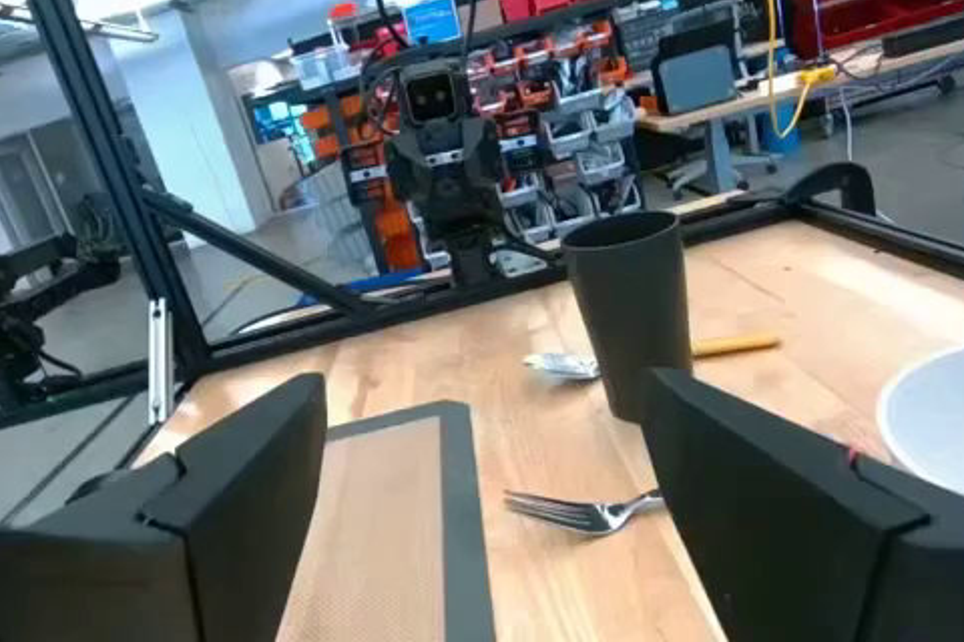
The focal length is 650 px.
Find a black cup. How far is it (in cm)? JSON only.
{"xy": [623, 251], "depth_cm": 39.3}
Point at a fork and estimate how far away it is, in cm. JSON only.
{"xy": [597, 520], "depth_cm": 35.9}
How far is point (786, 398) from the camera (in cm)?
42.1
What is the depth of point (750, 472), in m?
0.077
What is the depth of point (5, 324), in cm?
78.2
